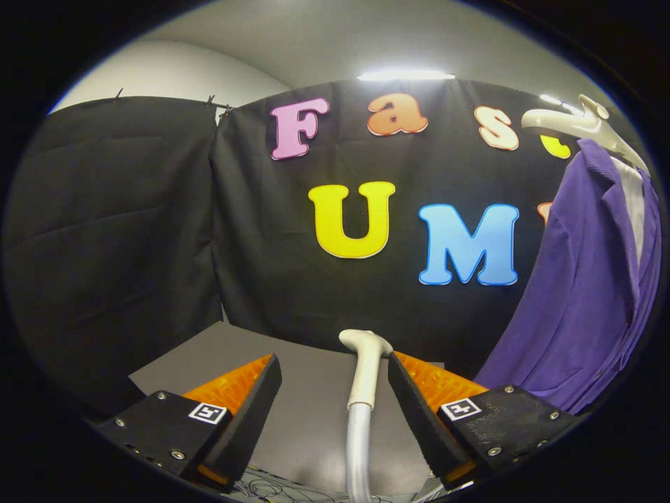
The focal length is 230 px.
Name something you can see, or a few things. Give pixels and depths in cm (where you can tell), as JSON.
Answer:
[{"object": "grey table", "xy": [310, 398], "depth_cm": 27.9}, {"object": "lit strip lamp", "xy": [405, 75]}, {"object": "cream hanger", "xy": [576, 122]}, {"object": "garment steamer", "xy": [365, 362], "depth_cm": 29.7}, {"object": "purple garment", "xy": [583, 279]}, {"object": "booth wall", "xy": [157, 230], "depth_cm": 68.3}]

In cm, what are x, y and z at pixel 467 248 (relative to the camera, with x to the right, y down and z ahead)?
(44.0, -1.6, 66.8)

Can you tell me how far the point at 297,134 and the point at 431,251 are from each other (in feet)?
2.344

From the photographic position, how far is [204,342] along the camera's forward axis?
1.328 ft

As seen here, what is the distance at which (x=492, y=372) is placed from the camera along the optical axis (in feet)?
0.770

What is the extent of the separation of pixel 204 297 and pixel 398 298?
79.8cm

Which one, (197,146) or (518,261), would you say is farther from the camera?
(197,146)

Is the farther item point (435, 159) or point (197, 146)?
point (197, 146)

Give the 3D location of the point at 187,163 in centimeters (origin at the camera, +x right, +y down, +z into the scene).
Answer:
(-62.7, -44.0, 76.2)

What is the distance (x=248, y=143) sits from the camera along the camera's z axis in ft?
2.696

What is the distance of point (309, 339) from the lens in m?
0.942

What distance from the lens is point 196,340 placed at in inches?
16.05

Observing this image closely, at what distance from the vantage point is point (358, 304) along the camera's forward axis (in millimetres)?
843

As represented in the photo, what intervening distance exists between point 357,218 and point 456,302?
495 mm

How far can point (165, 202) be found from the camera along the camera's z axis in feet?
2.300

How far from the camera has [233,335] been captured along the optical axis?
44.6cm

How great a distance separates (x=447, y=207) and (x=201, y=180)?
98.5 cm

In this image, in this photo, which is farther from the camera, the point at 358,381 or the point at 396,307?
the point at 396,307
